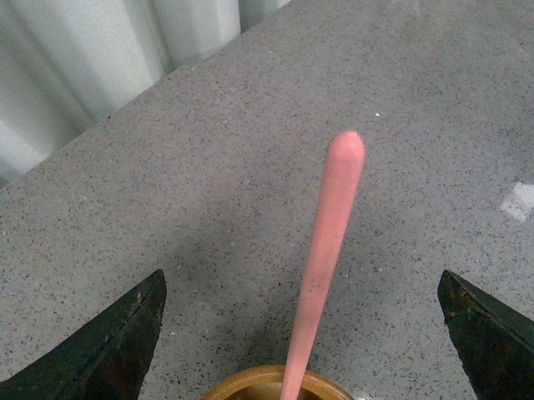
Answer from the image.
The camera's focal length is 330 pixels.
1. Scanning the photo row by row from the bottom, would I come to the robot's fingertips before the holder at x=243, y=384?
no
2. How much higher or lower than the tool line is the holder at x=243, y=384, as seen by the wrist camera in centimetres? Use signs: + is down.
5.6
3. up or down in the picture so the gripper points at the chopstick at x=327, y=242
up
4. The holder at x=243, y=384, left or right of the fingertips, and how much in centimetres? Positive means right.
-1.7
